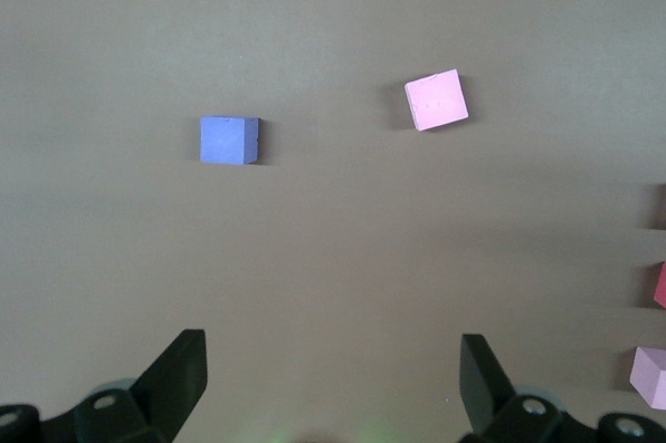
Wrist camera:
[INFO] fingers to the loose purple block seen at (228, 138) forward along the gripper's axis: 0.401 m
[INFO] Wrist camera up/down from the tool axis toward the loose purple block seen at (228, 138): up
[INFO] L/R of the loose pink block seen at (437, 99) w.r.t. gripper: right
[INFO] hand-cam up/down offset from the gripper's centerline to the loose pink block seen at (437, 99): up 0.143 m
[INFO] the loose pink block seen at (437, 99) forward separation from the jaw tips along the gripper's pointing direction: 0.373 m
